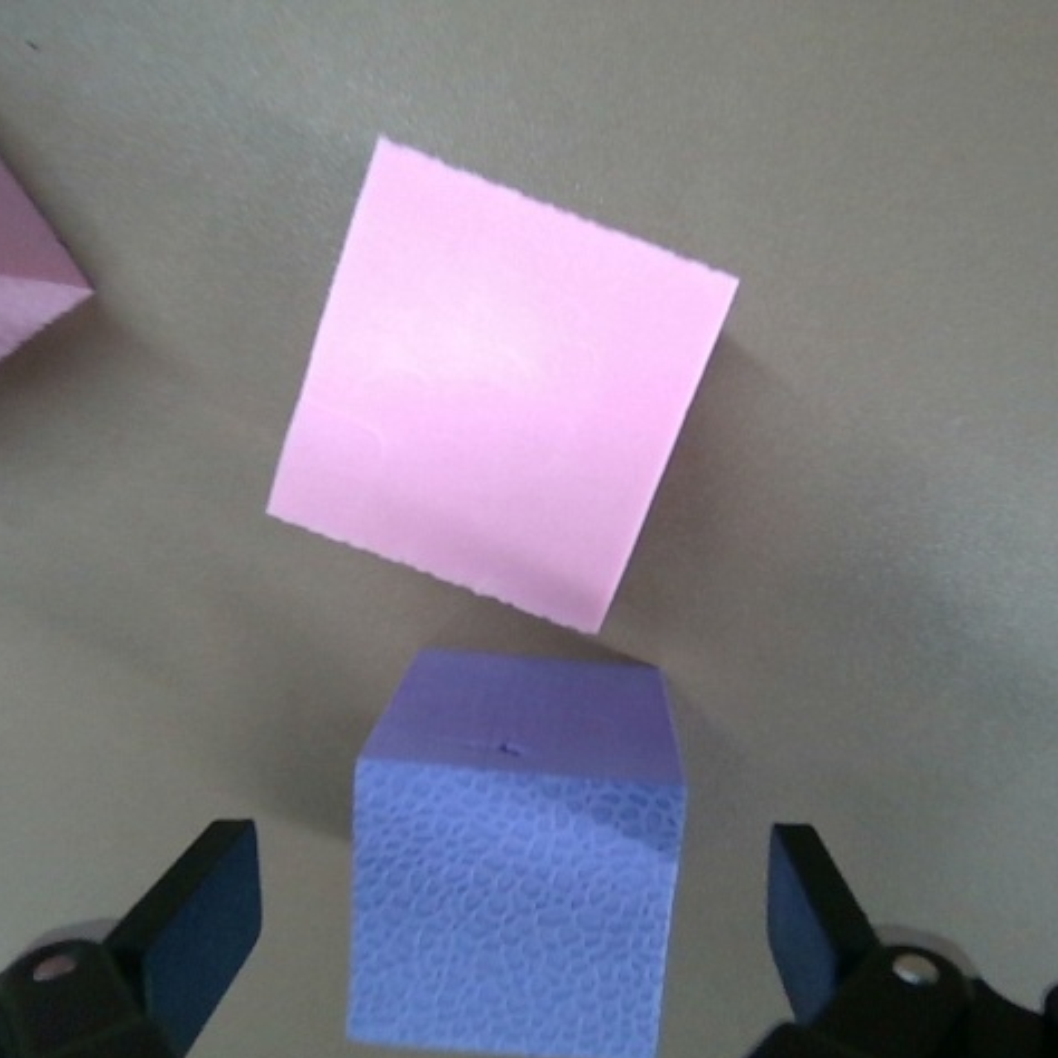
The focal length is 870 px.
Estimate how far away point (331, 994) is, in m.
0.234
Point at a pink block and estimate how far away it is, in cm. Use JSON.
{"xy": [512, 347], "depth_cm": 13.9}
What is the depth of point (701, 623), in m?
0.210
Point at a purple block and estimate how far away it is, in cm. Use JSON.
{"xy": [518, 815], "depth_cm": 15.6}
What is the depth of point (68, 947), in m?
0.107
